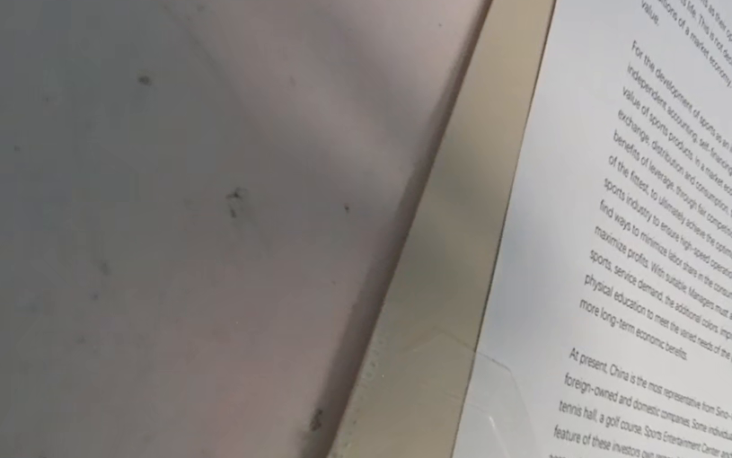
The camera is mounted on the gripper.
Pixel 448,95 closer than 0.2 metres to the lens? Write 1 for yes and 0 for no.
1
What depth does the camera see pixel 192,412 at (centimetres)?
10.1 centimetres
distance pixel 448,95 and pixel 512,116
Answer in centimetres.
1.9 centimetres
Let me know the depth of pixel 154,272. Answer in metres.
0.100 metres
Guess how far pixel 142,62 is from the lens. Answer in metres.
0.101 metres
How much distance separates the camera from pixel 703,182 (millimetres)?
185 millimetres
